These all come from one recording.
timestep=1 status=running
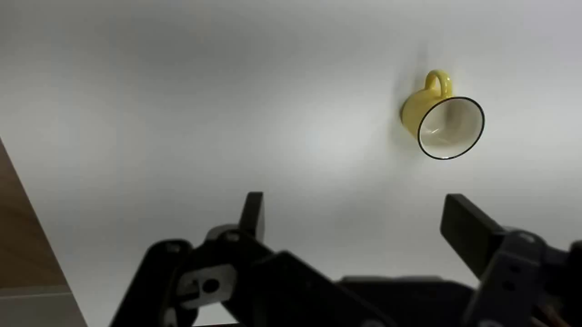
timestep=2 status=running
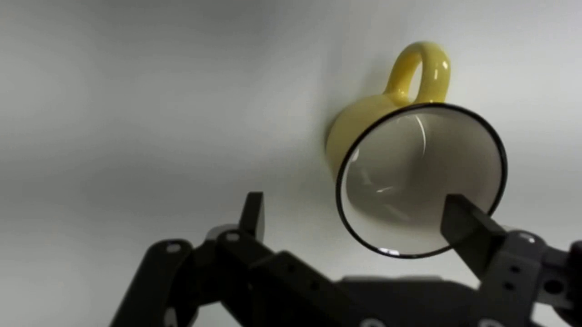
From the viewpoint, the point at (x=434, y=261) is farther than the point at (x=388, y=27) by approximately 2.8 inches.
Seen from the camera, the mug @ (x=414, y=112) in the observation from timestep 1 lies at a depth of 19.9 inches.
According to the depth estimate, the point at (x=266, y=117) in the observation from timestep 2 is 10.1 inches from the camera.
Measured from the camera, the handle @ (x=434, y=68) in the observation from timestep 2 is 7.3 inches away.
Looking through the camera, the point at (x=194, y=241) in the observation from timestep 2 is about 11.4 inches away.
